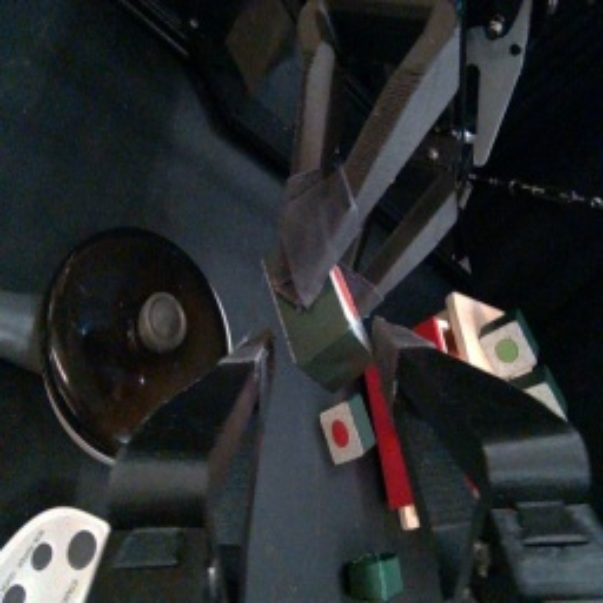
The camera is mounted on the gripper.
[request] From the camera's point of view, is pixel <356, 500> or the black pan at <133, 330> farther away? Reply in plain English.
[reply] It's pixel <356, 500>.
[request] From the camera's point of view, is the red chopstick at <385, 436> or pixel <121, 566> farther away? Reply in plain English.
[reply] It's the red chopstick at <385, 436>.
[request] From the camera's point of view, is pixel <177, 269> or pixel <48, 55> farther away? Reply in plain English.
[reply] It's pixel <48, 55>.
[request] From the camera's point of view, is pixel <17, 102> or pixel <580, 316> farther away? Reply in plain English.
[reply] It's pixel <580, 316>.
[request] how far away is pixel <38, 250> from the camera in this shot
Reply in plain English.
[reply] The depth is 23.4 centimeters.
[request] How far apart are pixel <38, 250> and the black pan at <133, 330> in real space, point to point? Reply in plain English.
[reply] Close to 8.6 centimeters.
